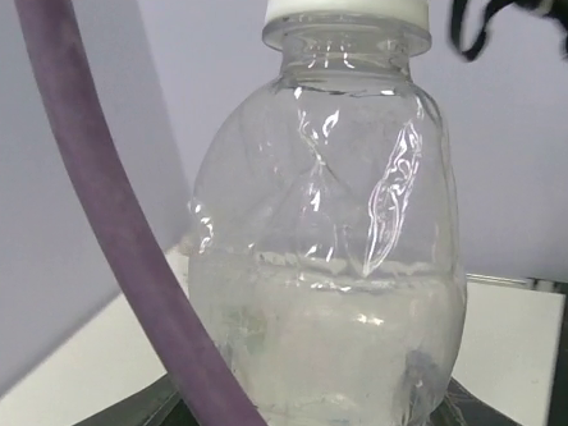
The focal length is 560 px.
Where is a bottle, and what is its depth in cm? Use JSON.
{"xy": [329, 284], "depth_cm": 9.0}
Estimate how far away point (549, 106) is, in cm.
74.4
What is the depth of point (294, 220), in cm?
9.1
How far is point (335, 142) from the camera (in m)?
0.092
